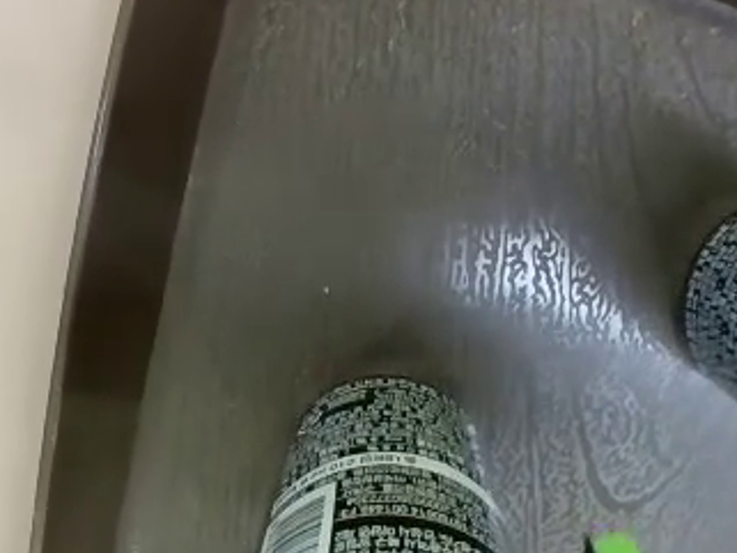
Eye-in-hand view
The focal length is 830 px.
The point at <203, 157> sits 20.2 centimeters from the camera.
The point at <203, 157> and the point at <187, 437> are 7.4 centimeters apart.
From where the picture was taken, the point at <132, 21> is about 17.3 centimeters away.
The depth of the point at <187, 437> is 21.6 centimeters.
